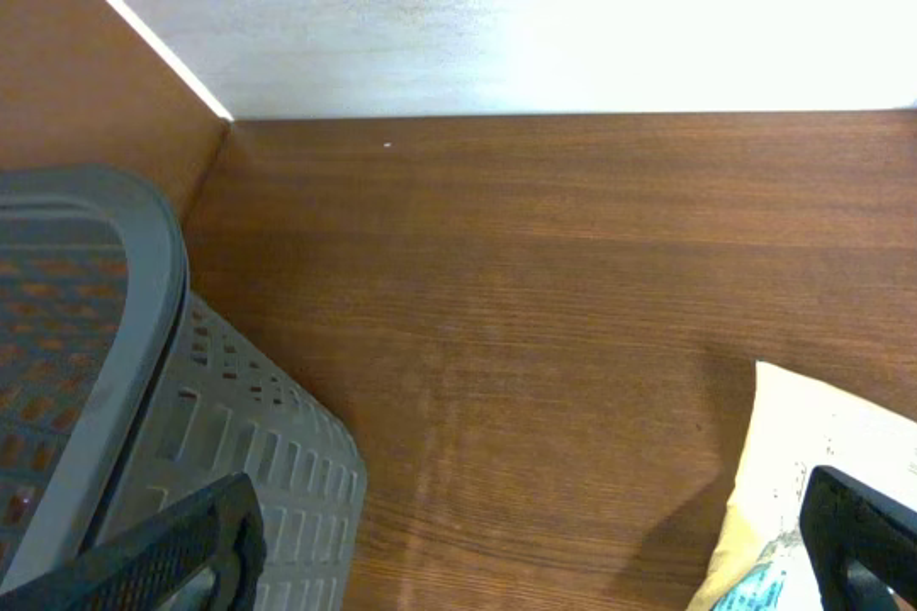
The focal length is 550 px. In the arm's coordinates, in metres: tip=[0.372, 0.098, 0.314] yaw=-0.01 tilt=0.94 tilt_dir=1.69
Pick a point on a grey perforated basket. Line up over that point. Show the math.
Grey perforated basket: pixel (146, 406)
Going straight down, the gripper lands at: (612, 566)
Gap right in the image: about -0.135 m
Gap up in the image: about 0.038 m
Image right, in the arm's axes = (cos(yaw), sin(yaw)) = (cos(-0.01), sin(-0.01)) = (1.000, -0.010)
Image up, in the arm's axes = (-sin(yaw), cos(yaw)) = (0.010, 1.000)
Move = gap right * image right + gap up * image up = -0.135 * (1.000, -0.010) + 0.038 * (0.010, 1.000) = (-0.135, 0.039) m
Goal = tip + move = (0.372, 0.098) + (-0.135, 0.039) = (0.237, 0.137) m
Distance to move = sqrt((-0.135)^2 + 0.039^2) = 0.141 m
Lined up to begin with (within 0.02 m)? 0.141 >= 0.02, so no
